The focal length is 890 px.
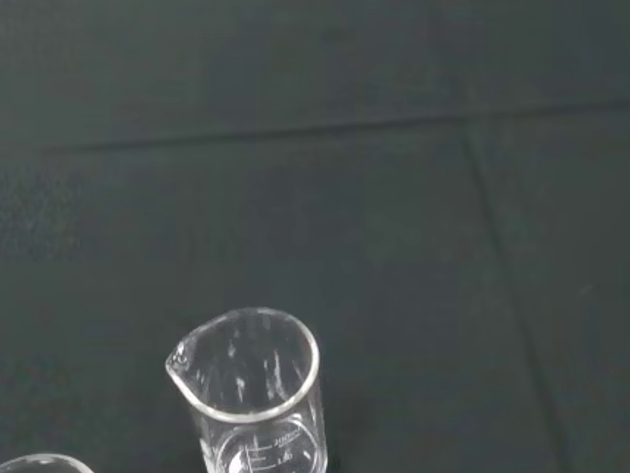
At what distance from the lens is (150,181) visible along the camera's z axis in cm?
68.0

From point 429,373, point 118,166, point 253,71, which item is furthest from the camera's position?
point 253,71

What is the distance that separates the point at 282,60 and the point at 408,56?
4.35 inches

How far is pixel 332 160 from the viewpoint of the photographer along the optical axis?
686 millimetres

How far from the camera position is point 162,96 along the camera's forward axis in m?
0.76

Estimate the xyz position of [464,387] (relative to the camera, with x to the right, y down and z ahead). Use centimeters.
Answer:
(8.9, 8.9, 52.6)

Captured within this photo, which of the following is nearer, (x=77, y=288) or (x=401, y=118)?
(x=77, y=288)

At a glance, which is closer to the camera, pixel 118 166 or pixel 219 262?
pixel 219 262

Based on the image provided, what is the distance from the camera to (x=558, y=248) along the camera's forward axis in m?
0.60

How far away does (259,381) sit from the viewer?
0.47 metres

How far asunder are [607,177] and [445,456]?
272mm

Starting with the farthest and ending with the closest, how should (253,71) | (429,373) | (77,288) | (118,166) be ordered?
(253,71)
(118,166)
(77,288)
(429,373)

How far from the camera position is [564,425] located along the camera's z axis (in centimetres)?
50.3

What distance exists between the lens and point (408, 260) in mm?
604

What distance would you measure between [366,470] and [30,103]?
1.461 feet

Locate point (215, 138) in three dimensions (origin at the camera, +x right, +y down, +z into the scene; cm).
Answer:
(-7.8, -7.7, 71.4)

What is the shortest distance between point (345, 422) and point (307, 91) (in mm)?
332

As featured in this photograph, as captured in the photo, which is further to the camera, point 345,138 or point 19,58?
point 19,58

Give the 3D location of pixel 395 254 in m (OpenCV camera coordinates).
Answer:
(0.055, 0.013, 0.608)

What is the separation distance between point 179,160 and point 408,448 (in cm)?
30.8

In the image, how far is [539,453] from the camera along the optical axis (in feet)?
1.61

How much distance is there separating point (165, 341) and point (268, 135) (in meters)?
0.21

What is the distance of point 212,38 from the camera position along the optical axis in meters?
0.82
